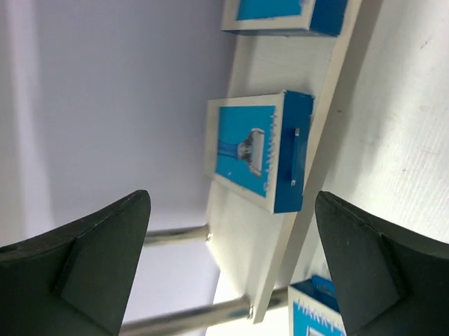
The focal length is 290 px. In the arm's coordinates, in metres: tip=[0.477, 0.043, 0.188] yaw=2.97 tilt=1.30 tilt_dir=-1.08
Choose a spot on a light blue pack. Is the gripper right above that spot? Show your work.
Light blue pack: pixel (257, 134)
Spot straight below the gripper: (446, 181)
Offset right in the image ≈ -0.131 m
Offset up in the image ≈ 0.041 m
Image right, in the arm's axes = (cos(yaw), sin(yaw)) = (cos(2.97), sin(2.97)) = (-0.985, 0.171)
Image up, in the arm's axes = (-sin(yaw), cos(yaw)) = (-0.171, -0.985)
Move = offset right × image right + offset up × image up = -0.131 × (-0.985, 0.171) + 0.041 × (-0.171, -0.985) = (0.122, -0.063) m
Target = tip + move = (0.477, 0.043) + (0.122, -0.063) = (0.599, -0.020) m
Length of the move = √(0.122² + (-0.063)²) = 0.137 m
Lined up (within 0.02 m)? 0.137 ≥ 0.02, so no
